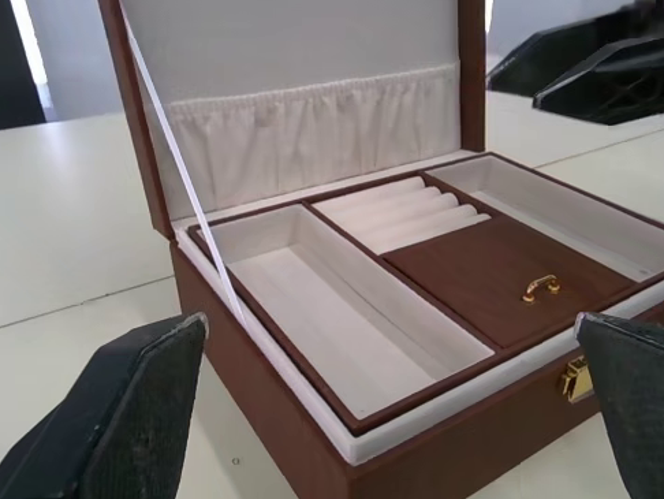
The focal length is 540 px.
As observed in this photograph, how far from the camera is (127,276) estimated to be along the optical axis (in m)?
0.34

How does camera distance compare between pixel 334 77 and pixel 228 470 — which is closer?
pixel 228 470

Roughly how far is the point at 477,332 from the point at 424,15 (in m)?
0.23

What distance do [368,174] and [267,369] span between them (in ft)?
0.61

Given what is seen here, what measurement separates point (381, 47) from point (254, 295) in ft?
0.60

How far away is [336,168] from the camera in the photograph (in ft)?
1.10

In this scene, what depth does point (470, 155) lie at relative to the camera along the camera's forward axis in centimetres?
37.6

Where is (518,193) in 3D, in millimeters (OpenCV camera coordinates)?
(120, -36, 345)

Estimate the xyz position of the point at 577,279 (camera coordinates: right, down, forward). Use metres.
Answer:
(0.105, 0.013, 0.227)

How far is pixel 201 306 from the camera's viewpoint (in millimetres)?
256

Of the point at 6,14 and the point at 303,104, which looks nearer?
the point at 303,104

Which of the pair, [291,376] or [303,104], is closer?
[291,376]

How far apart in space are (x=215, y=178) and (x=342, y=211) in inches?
2.80

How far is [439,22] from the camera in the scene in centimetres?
35.3

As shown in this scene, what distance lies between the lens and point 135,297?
32.6cm

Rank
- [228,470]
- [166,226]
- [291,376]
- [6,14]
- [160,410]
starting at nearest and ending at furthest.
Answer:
[160,410]
[291,376]
[228,470]
[166,226]
[6,14]

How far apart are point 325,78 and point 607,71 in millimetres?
170

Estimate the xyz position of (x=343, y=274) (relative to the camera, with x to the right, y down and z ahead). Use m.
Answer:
(0.006, 0.012, 0.256)

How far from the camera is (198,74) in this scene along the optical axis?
281mm

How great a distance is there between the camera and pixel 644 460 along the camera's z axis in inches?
3.01

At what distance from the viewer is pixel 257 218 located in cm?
27.9

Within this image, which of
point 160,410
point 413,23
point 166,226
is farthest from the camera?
point 413,23

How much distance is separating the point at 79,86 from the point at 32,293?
54.0cm
